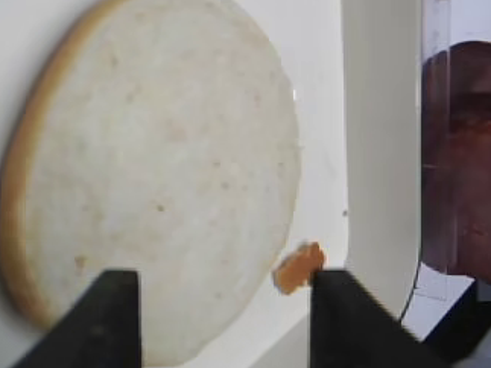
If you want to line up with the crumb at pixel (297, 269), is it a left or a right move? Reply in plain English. With the gripper as reference, the crumb at pixel (297, 269) sits to the right.
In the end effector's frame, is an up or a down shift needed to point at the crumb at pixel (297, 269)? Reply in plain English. In gripper coordinates, pointing straight at the crumb at pixel (297, 269) requires the gripper to move down.
